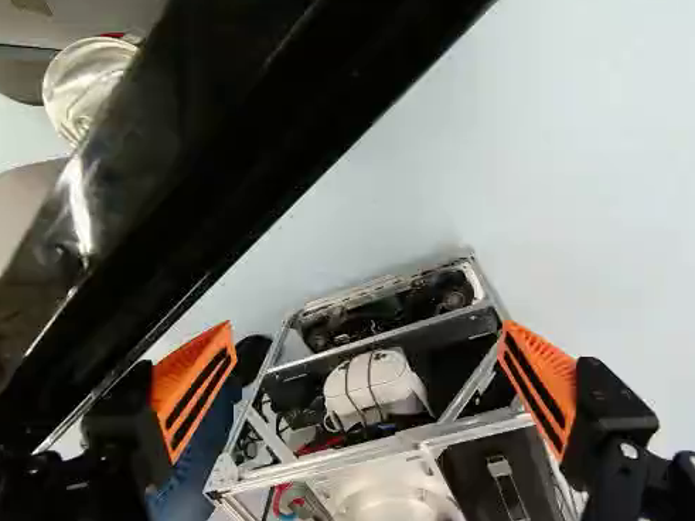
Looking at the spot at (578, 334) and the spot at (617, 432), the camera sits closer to the spot at (617, 432).
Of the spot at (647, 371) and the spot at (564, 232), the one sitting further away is the spot at (647, 371).
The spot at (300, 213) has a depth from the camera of 90.5 cm.
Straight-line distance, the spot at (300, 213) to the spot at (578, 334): 88.7 cm.
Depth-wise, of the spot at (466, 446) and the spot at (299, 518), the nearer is the spot at (466, 446).
